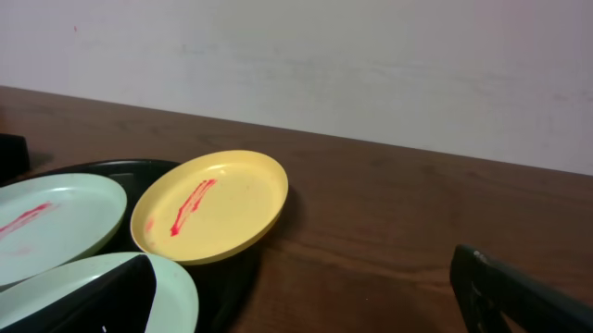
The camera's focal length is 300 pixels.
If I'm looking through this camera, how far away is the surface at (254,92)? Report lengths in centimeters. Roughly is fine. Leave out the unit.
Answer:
62
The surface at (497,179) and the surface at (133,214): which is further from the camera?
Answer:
surface at (497,179)
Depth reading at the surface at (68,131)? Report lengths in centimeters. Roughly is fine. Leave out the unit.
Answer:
58
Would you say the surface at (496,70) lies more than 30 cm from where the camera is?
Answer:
yep
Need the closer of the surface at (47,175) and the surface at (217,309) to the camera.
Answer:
surface at (217,309)
